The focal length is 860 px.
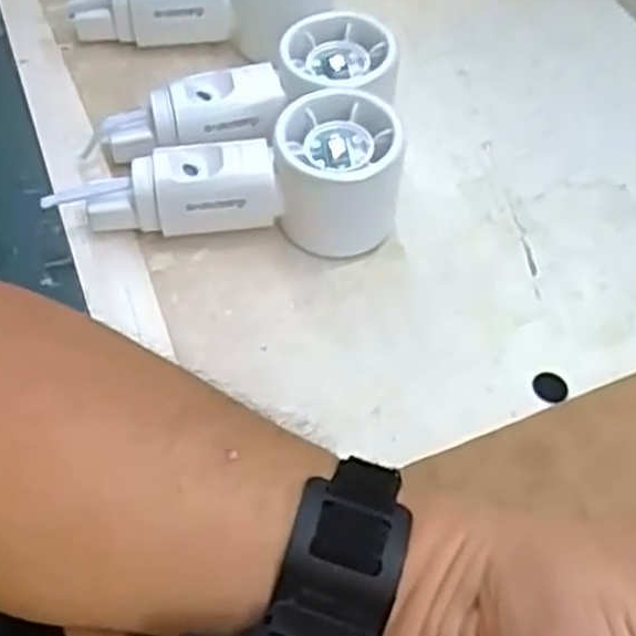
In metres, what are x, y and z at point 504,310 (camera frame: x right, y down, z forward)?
(0.086, -0.004, 0.414)

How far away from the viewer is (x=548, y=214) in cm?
45.4

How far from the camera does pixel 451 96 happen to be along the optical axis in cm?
49.1

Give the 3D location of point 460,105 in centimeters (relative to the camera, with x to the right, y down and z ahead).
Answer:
(7.9, -11.9, 48.8)

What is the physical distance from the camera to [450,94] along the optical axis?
0.492m

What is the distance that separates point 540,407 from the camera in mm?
385

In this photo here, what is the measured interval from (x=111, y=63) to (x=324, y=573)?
0.339 meters

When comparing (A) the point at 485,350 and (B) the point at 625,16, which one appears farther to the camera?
(B) the point at 625,16

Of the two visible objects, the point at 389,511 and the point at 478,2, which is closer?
the point at 389,511

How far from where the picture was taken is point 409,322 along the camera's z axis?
1.320 feet

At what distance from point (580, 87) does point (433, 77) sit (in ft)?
0.313

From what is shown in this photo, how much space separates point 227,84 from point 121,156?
6.5 cm

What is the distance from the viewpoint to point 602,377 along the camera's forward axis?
1.297 ft

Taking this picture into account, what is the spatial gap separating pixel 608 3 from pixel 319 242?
0.291m

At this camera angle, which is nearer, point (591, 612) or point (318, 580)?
point (591, 612)

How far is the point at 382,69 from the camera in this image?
0.411 m

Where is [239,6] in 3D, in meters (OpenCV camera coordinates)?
(-0.044, -0.174, 0.470)

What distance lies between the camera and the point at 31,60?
48.1 centimetres

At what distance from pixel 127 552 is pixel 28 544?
0.032m

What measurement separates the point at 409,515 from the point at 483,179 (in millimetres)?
231

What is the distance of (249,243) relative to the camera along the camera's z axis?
0.416 metres

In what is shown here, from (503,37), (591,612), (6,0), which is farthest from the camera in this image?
(503,37)

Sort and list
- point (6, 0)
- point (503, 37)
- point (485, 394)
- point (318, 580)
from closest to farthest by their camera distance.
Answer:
point (318, 580), point (485, 394), point (6, 0), point (503, 37)
